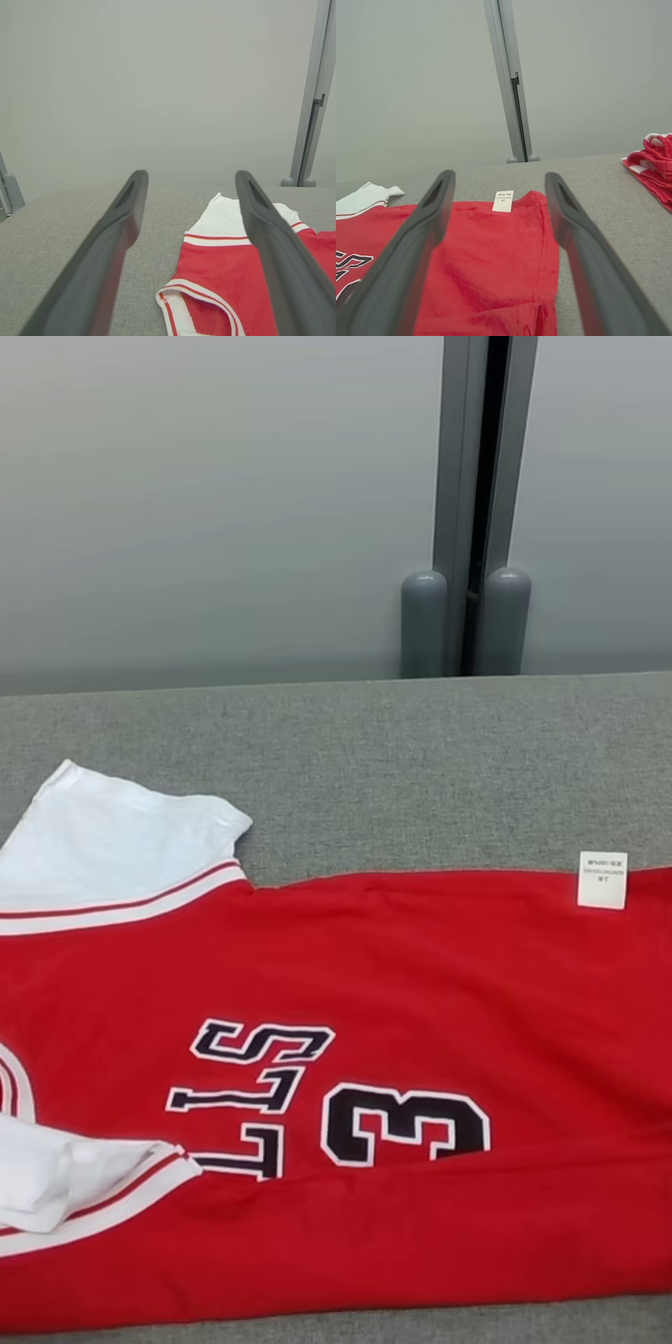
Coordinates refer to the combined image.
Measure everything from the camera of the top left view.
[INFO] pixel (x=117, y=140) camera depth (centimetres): 76.2
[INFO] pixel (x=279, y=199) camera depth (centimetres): 38.3
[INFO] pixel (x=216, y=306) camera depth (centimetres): 21.6
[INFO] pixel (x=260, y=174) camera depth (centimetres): 71.7
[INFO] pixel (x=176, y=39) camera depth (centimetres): 60.0
